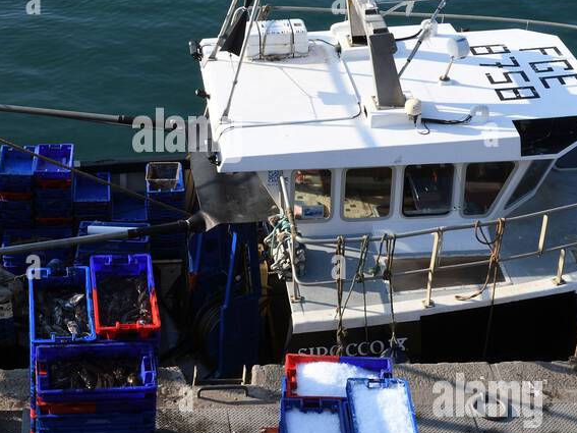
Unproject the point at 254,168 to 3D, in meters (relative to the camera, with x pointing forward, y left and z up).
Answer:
(11.07, 0.34, 0.48)

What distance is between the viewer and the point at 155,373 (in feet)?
25.2

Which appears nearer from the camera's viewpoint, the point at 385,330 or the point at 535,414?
the point at 535,414

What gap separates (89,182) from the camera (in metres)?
12.9

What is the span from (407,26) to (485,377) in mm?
5178

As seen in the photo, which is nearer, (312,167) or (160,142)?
(312,167)

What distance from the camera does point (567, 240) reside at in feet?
40.0

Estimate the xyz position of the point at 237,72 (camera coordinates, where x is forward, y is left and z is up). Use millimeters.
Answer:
(11195, 521, 1467)

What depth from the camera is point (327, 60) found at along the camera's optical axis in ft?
41.7

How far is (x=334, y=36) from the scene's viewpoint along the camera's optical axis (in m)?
13.1

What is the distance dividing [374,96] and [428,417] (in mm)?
3691

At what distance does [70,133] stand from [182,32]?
144 inches

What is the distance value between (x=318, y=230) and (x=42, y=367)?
4767 mm

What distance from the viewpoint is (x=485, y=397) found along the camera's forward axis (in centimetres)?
977

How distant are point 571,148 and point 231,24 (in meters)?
4.00

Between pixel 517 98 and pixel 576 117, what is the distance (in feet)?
2.11

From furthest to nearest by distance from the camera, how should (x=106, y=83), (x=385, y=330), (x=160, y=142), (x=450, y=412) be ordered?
1. (x=106, y=83)
2. (x=160, y=142)
3. (x=385, y=330)
4. (x=450, y=412)

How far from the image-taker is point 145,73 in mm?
20362

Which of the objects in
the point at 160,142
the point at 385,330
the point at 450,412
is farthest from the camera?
the point at 160,142

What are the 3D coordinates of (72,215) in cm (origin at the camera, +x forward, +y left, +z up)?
(1230, 244, 1)

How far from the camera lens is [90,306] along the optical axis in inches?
338

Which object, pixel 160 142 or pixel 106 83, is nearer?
pixel 160 142

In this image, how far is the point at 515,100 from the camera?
12.0m
